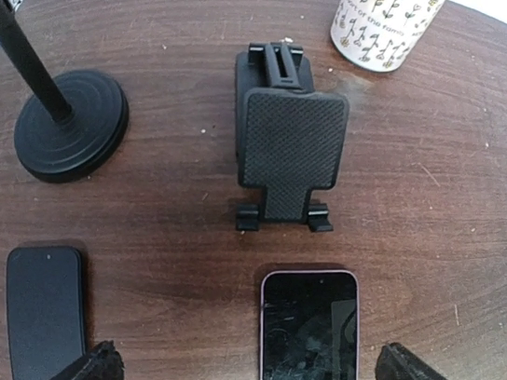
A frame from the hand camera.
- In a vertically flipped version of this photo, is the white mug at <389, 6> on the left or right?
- right
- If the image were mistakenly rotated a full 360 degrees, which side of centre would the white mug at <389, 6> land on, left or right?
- right
